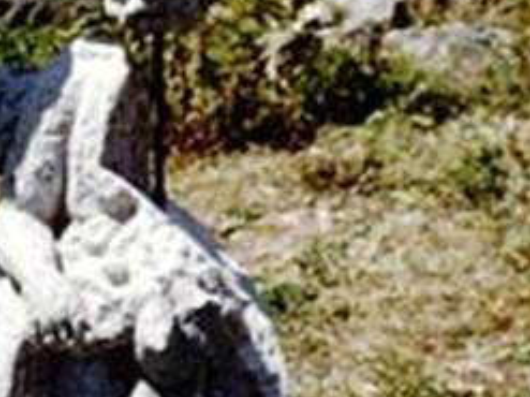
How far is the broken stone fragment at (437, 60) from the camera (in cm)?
766.0
